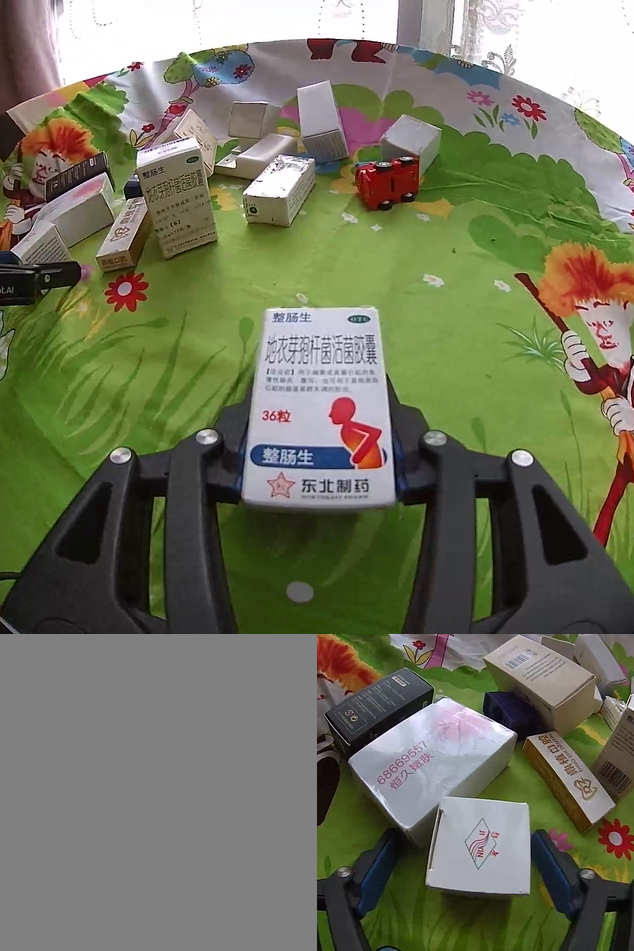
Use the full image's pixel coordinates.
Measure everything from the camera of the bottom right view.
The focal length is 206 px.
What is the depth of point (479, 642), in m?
0.233
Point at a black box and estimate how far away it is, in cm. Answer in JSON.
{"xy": [379, 712], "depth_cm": 13.2}
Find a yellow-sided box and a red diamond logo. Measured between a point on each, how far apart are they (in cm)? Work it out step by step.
Yellow-sided box: at (567, 779), depth ≈ 12.7 cm
Red diamond logo: at (480, 845), depth ≈ 7.7 cm
Gap across the image ≈ 6.8 cm
Depth gap = 12.7 - 7.7 = 5.0 cm
Straight-line distance = √(gap across the image² + depth gap²) = √(6.8² + 5.0²) = 8.4 cm
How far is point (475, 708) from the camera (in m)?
0.196
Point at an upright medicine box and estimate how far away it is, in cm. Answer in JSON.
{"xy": [632, 745], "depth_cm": 10.5}
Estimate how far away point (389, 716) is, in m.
0.134
